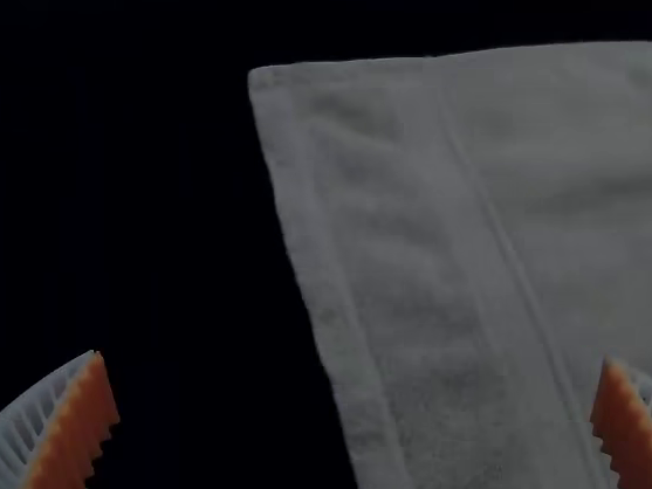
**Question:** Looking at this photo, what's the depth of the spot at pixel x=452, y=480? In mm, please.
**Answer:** 211 mm

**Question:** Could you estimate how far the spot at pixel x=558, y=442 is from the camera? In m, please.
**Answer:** 0.218 m

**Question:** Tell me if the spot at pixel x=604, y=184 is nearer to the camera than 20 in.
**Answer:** yes

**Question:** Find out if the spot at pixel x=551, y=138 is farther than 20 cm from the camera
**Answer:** yes

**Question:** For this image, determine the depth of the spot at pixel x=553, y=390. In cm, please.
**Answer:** 23.0 cm

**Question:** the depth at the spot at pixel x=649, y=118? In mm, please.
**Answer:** 305 mm

